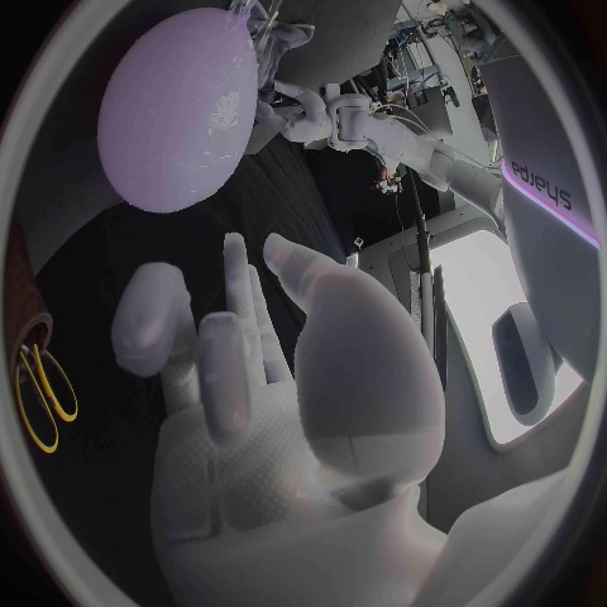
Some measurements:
**Question:** How far back from the lens is pixel column 197, row 254? I need it in meters.
**Answer:** 0.68 metres.

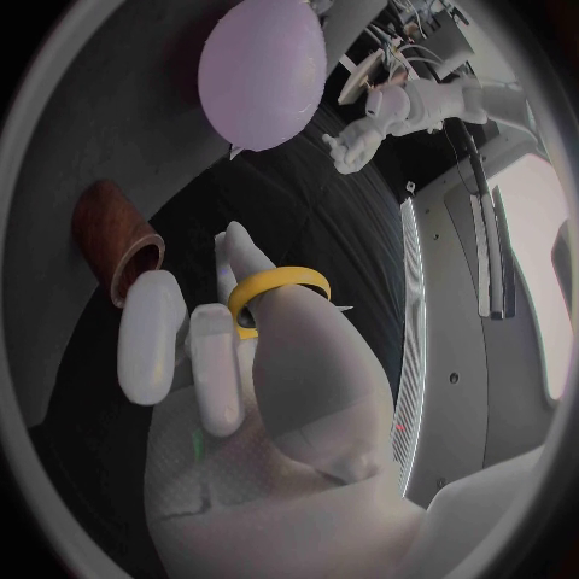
**Question:** How far back from the lens is pixel column 323, row 246? I need it in meters.
**Answer:** 0.98 metres.

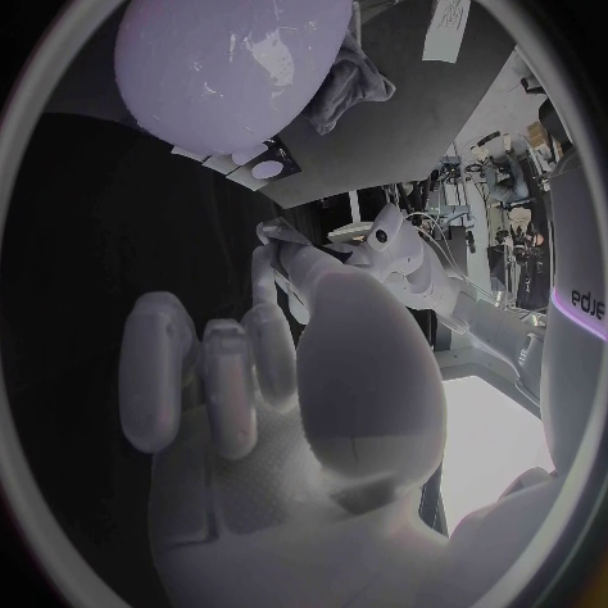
**Question:** How far back from the lens is pixel column 263, row 149? I need it in meters.
**Answer:** 0.33 metres.

